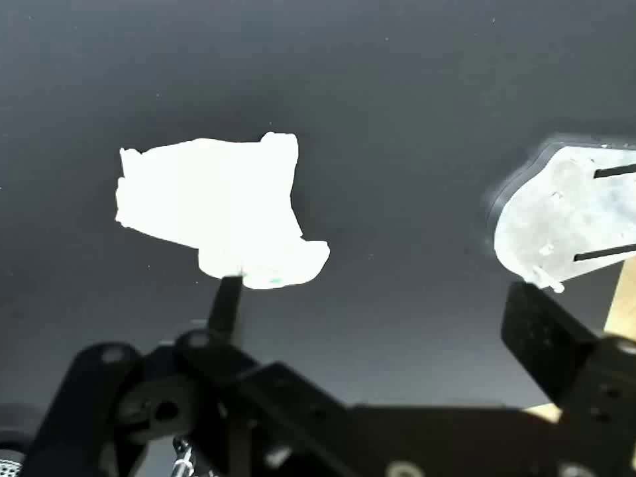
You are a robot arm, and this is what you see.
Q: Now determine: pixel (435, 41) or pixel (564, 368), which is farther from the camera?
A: pixel (435, 41)
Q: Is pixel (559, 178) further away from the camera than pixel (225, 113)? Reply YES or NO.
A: YES
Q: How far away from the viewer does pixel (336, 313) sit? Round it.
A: around 24 inches
